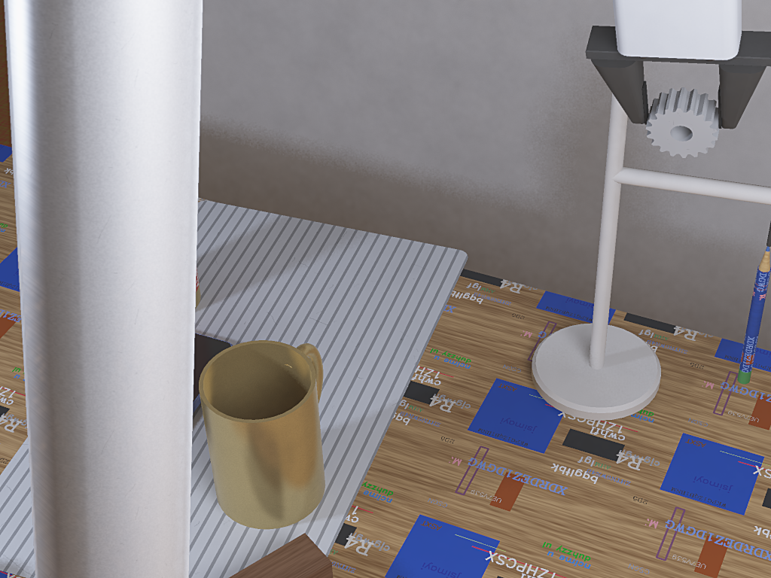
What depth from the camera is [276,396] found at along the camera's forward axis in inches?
41.88

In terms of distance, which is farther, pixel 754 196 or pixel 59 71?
pixel 754 196

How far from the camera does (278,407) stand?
1.071 metres

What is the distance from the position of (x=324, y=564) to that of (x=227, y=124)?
0.844 meters

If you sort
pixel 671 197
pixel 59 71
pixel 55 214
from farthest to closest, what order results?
pixel 671 197 → pixel 55 214 → pixel 59 71

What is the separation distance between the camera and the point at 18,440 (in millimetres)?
1118

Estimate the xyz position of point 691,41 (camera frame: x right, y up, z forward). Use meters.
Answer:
(0.155, 0.125, 0.728)

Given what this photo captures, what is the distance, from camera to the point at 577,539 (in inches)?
40.47

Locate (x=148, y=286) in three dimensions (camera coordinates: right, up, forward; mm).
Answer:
(-74, 1, 448)

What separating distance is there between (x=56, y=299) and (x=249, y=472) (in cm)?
57.0

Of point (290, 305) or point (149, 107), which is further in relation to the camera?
point (290, 305)

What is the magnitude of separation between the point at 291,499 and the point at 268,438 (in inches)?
2.71

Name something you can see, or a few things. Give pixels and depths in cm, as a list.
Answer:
- gear (683,123): 78.4 cm
- pen (754,318): 104.5 cm

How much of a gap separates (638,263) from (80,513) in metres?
1.161

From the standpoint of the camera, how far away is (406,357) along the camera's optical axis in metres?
1.174

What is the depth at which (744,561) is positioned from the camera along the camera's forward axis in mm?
1008

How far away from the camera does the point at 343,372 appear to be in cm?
116.3

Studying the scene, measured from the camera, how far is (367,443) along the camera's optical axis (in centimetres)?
110.4
